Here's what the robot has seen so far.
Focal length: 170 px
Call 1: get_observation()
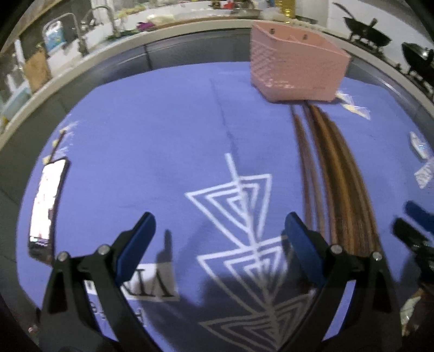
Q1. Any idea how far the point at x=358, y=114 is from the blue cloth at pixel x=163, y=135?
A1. 353 millimetres

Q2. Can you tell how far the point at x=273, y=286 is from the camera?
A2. 107 millimetres

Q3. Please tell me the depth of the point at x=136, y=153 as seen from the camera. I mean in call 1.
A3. 185 millimetres

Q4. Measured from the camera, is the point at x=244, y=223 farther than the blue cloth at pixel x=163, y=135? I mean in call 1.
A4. no

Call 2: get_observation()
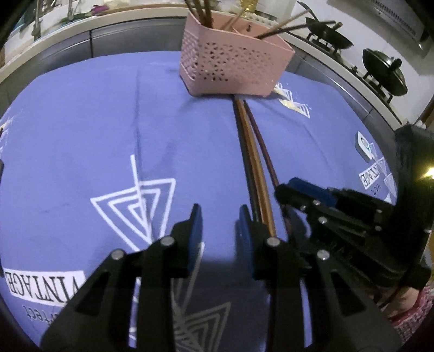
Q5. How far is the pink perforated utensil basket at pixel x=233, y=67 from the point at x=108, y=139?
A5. 181 millimetres

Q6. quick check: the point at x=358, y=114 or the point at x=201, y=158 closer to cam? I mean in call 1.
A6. the point at x=201, y=158

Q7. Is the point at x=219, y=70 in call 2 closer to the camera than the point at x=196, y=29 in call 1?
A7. yes

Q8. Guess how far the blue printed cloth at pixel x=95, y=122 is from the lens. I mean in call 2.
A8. 156 millimetres

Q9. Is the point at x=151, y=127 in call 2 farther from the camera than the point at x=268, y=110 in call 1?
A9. no

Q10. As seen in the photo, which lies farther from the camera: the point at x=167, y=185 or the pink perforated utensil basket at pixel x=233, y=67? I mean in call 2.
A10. the pink perforated utensil basket at pixel x=233, y=67

